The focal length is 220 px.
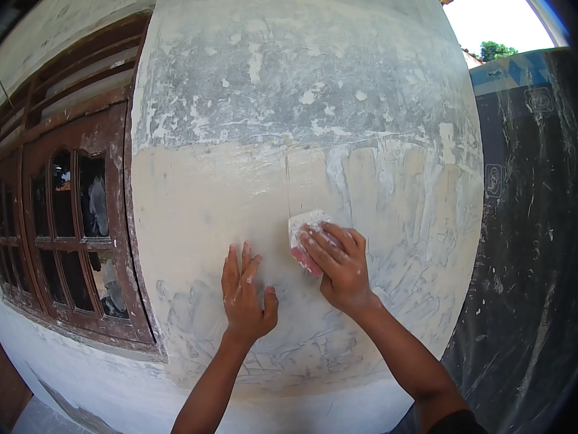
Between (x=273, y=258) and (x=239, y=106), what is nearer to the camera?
(x=239, y=106)

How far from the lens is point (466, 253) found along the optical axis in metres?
0.490

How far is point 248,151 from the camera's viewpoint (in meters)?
0.374

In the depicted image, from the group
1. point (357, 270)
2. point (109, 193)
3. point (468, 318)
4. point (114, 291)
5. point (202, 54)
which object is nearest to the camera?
point (357, 270)

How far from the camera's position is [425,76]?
0.394m

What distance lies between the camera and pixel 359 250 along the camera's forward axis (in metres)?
0.323

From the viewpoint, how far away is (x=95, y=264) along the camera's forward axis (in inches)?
15.59

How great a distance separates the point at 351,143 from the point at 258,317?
1.159ft

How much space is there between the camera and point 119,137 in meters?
0.356

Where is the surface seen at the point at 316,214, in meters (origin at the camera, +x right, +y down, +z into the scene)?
(0.045, -0.005, 0.361)

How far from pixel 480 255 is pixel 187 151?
2.685ft

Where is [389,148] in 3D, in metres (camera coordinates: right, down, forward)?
(0.210, -0.141, 0.411)

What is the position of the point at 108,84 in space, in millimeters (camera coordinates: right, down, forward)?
(-484, -370, 370)

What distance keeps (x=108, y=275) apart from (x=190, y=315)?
0.834 feet

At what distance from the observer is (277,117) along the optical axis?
372mm

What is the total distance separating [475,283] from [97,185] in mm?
1078

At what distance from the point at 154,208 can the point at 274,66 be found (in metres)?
0.354

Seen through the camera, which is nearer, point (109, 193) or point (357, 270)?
point (357, 270)

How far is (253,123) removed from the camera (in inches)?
14.46

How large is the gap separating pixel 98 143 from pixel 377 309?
25.93 inches

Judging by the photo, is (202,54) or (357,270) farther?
(202,54)

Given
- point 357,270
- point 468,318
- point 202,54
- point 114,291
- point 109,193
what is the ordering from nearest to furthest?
point 357,270, point 202,54, point 109,193, point 114,291, point 468,318

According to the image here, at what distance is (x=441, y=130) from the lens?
423mm
